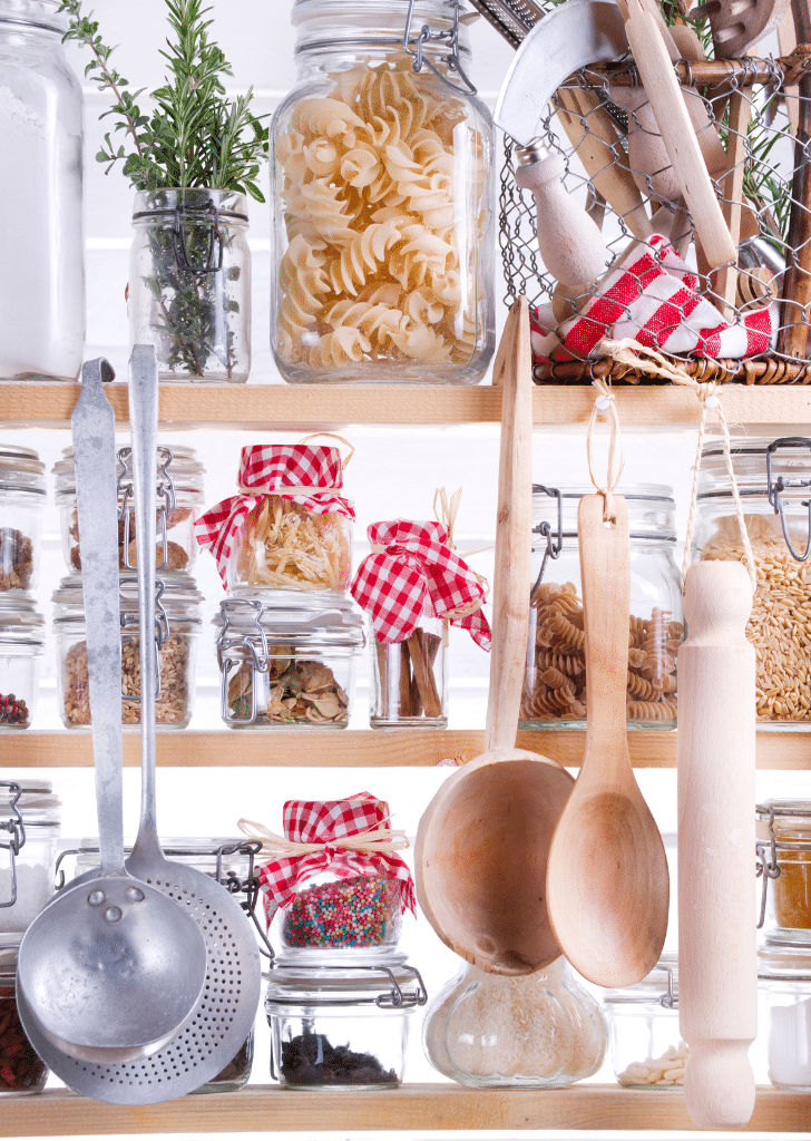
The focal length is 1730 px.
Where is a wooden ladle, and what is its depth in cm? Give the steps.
Pixel: (506, 777)
Edge pixels: (487, 968), (524, 298)
Apparent span = √((524 - 487)² + (968 - 298)²) = 671 px
True span ≈ 43.8 cm
Depth = focal length × true span / apparent span = 1730 × 43.8 / 671 = 112.9 cm
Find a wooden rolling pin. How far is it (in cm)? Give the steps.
Pixel: (719, 849)
Edge pixels: (714, 562), (719, 1128)
Apparent span = √((719 - 714)² + (1128 - 562)²) = 566 px
True span ≈ 34.8 cm
Depth = focal length × true span / apparent span = 1730 × 34.8 / 566 = 106.4 cm
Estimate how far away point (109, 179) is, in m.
1.516
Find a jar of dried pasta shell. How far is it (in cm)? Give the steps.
Pixel: (567, 612)
Edge pixels: (580, 728), (619, 488)
Apparent span = √((619 - 580)² + (728 - 488)²) = 243 px
True span ≈ 16.5 cm
Depth = focal length × true span / apparent span = 1730 × 16.5 / 243 = 117.5 cm
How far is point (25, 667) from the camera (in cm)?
121.7
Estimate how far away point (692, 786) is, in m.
1.070
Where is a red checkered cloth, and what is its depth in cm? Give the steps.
Pixel: (654, 314)
Edge pixels: (530, 314), (777, 314)
Apparent span = 777 - 530 = 247 px
True span ≈ 15.9 cm
Depth = focal length × true span / apparent span = 1730 × 15.9 / 247 = 111.4 cm
